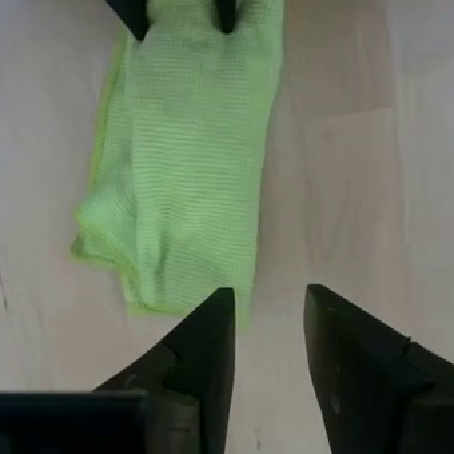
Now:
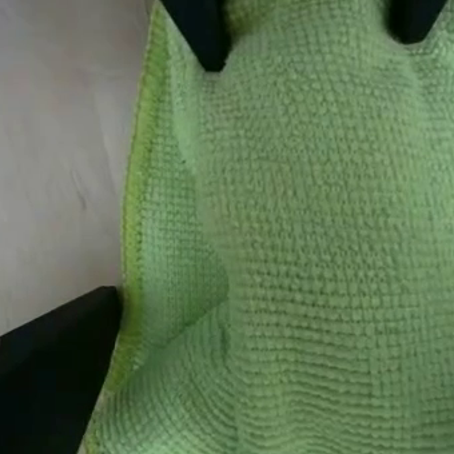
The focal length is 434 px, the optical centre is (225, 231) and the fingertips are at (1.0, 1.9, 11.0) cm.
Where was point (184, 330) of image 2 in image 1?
[117, 164]
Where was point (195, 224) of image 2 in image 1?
[127, 127]
